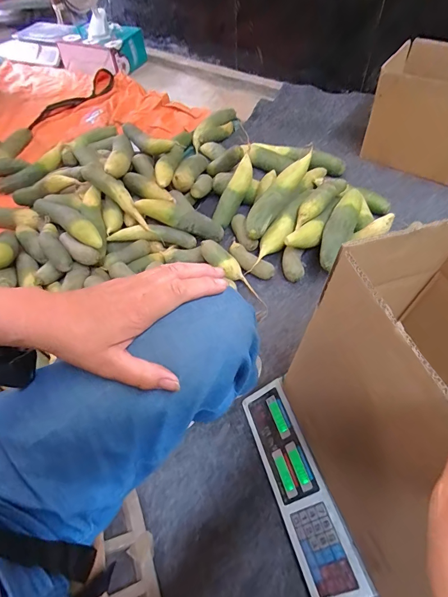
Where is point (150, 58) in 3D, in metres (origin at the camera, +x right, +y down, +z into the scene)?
(-0.410, -1.345, 1.924)

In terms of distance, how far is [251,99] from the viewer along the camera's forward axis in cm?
162.8

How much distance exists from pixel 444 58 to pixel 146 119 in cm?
111.4

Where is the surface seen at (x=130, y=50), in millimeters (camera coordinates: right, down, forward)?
(-488, -1295, 1798)

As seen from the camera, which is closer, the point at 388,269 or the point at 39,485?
the point at 39,485

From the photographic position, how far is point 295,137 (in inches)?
53.22

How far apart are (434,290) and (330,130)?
104.6cm

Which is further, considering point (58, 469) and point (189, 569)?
point (189, 569)

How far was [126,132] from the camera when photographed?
1.193 metres

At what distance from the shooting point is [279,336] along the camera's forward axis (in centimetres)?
79.8

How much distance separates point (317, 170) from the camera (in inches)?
43.16

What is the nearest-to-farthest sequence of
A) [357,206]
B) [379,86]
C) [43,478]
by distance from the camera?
[43,478]
[357,206]
[379,86]

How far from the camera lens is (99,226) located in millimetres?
903

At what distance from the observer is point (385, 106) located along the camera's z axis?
105.9cm

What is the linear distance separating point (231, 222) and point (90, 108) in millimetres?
1025

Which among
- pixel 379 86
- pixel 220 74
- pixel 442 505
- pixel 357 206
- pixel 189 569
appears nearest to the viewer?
pixel 442 505

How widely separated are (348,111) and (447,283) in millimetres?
1209

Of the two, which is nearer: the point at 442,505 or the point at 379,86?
the point at 442,505

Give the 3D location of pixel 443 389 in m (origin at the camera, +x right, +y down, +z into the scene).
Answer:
(0.162, 0.067, 0.253)

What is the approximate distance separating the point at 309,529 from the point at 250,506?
111 millimetres

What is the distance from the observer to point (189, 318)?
28.0 cm

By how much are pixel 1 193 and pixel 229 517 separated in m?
1.222

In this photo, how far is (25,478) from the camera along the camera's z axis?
29.4 cm
